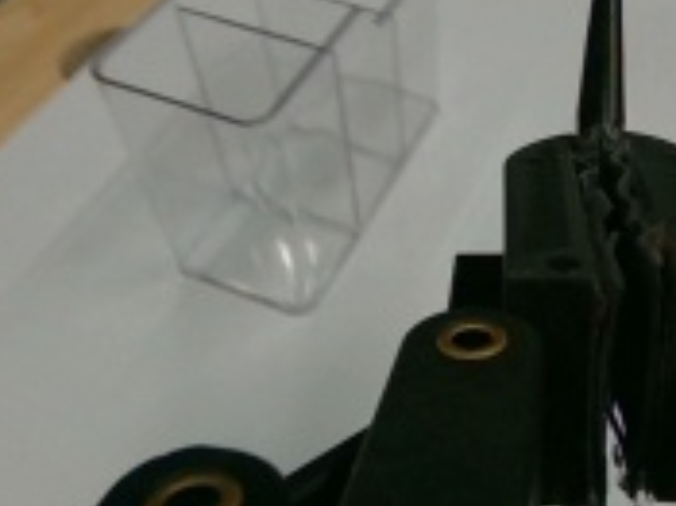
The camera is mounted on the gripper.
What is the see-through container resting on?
A white surface
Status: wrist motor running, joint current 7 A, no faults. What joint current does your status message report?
7 A
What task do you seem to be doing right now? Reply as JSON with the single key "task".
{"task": "putting a thin dark object into a clear plastic container"}
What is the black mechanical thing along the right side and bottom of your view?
It is my own gripper, with its jointed black jaws.
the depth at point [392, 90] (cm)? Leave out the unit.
32.4
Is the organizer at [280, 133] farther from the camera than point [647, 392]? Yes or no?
Yes.
